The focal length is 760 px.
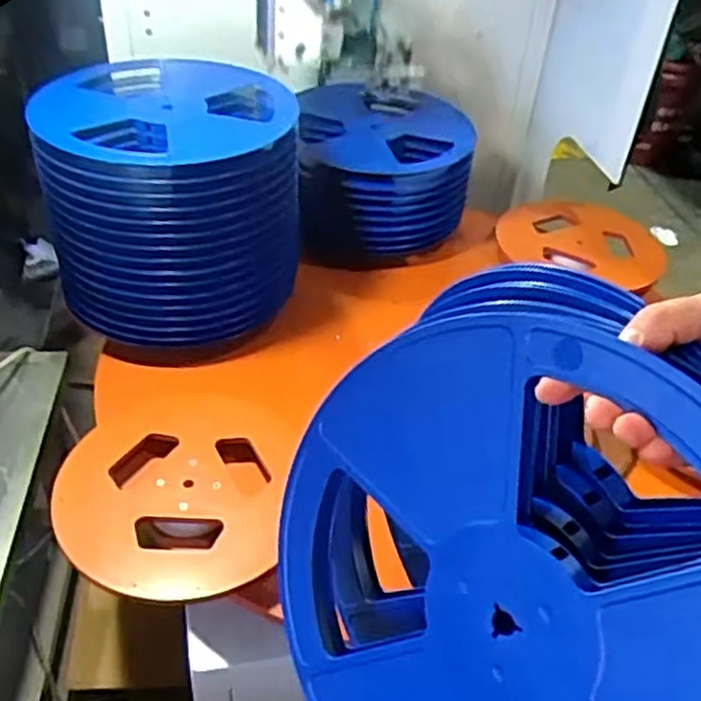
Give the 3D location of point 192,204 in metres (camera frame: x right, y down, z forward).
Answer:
(-0.183, -0.169, 0.881)

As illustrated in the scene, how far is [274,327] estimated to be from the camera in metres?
1.08

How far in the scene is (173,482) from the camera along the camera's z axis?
825 millimetres

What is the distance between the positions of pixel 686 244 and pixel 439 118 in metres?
1.37

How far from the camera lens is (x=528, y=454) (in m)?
0.41

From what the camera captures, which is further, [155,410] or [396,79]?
[396,79]

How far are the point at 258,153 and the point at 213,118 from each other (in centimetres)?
11.9

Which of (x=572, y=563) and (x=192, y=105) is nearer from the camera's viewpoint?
(x=572, y=563)

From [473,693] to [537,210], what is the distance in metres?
1.01

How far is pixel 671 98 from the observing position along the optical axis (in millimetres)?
2368

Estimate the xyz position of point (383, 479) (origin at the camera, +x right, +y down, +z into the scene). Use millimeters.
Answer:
(20, 76, 452)

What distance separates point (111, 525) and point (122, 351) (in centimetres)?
31.2

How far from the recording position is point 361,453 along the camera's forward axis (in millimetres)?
458

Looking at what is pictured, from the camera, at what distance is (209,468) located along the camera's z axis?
2.794ft

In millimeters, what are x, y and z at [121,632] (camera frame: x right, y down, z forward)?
(-354, 436, 1182)

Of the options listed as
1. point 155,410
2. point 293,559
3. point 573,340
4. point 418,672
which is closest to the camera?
point 573,340

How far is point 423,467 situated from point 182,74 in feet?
2.65

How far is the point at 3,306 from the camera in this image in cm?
193.4

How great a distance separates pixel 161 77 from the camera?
1.05m

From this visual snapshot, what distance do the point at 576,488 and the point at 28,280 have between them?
179.8 centimetres

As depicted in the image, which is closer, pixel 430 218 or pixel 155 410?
pixel 155 410

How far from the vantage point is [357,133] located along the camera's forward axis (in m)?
1.21

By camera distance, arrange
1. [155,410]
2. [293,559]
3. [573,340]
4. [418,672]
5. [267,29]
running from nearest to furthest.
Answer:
[573,340]
[418,672]
[293,559]
[155,410]
[267,29]
